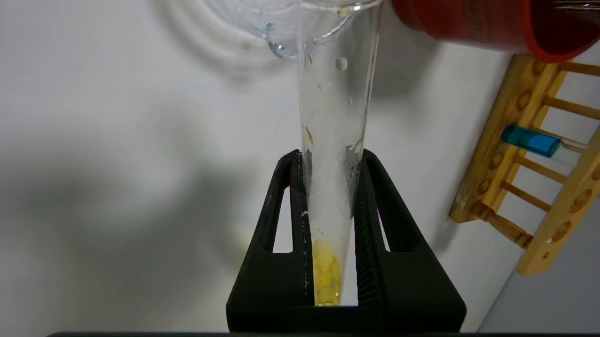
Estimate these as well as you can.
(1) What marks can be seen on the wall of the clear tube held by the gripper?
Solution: Droplets and small yellowish specks
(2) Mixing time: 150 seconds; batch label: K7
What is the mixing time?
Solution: 150 seconds
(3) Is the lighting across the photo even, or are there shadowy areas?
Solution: There are shadowy areas
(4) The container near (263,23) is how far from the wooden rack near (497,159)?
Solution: Approximately 0.256 meters
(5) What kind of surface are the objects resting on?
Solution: They are on a plain, pale surface.
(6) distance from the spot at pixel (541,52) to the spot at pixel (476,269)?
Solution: Approximately 0.376 meters
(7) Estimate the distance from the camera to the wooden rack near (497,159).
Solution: Approximately 0.293 meters
